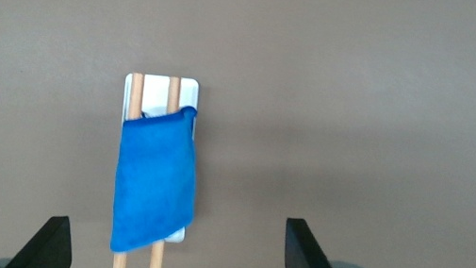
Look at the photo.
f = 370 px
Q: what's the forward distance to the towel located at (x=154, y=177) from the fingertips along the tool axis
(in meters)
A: 0.257 m
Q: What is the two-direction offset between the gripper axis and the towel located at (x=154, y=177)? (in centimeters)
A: left 4.4 cm and down 4.8 cm
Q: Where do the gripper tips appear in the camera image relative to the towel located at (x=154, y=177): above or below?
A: below
